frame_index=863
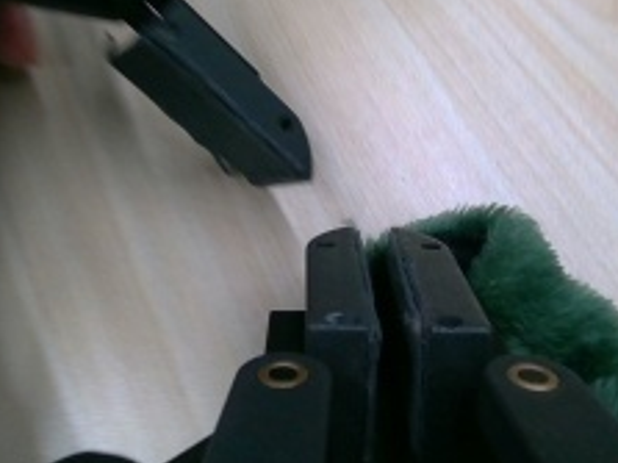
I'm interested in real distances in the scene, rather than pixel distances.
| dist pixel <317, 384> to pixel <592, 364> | 1.7 inches |
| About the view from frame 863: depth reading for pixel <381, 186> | 5.3 inches |
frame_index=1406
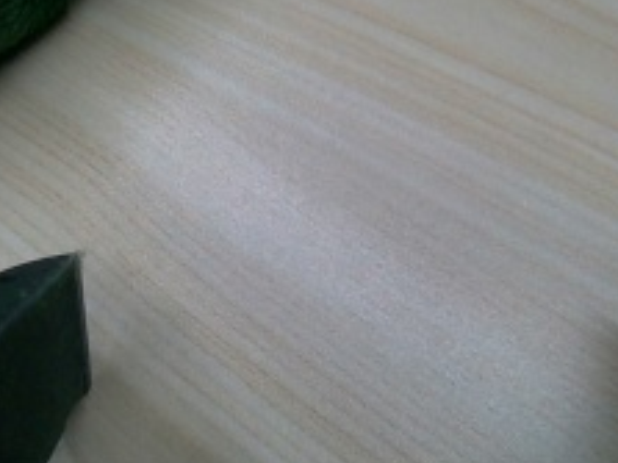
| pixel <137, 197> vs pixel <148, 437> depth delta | 0.8 inches |
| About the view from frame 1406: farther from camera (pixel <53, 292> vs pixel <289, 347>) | Pixel <289, 347> |
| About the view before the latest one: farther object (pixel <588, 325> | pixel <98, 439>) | Pixel <98, 439> |
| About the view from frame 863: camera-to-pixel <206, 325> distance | 4.9 inches |
